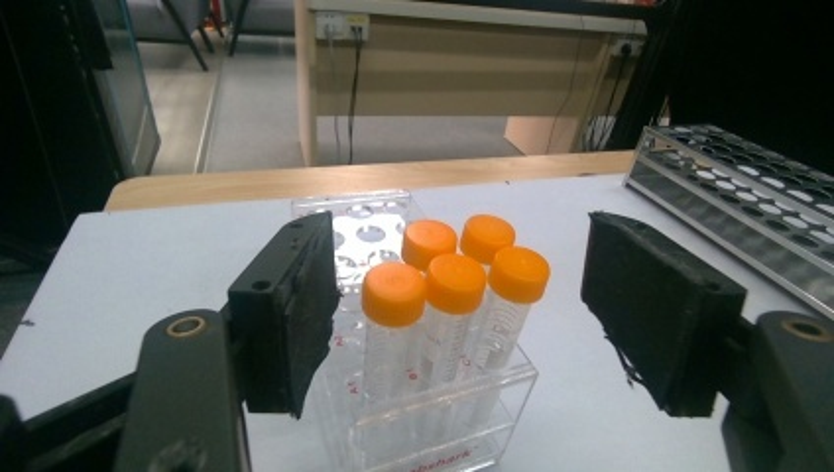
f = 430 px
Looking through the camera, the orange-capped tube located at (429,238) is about 160 millimeters away.
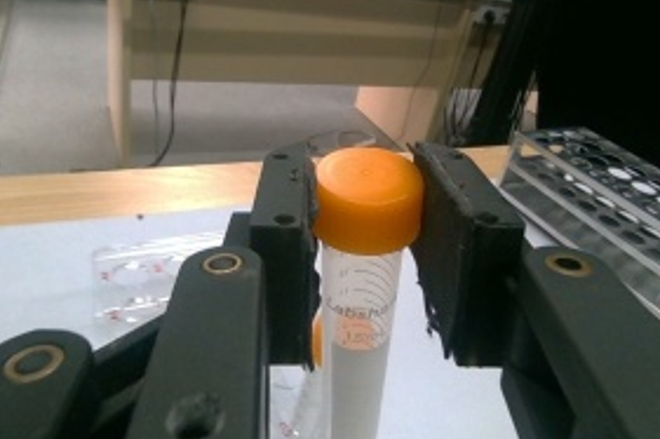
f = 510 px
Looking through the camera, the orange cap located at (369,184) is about 101 millimeters away.
